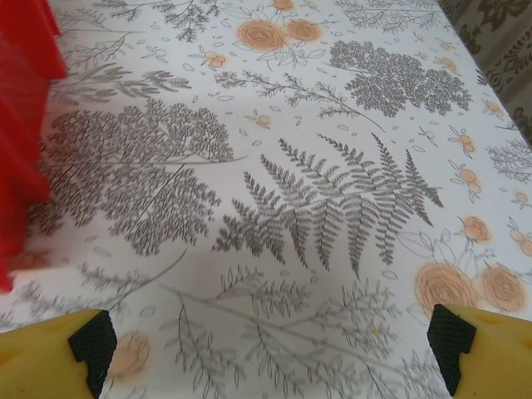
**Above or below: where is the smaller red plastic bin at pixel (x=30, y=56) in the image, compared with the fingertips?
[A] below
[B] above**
B

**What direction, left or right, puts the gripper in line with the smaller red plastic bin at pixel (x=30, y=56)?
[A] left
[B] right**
A

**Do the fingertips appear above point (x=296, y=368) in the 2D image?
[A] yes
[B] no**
A

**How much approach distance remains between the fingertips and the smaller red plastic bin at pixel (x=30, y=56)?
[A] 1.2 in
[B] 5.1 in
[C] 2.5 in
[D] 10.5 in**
B

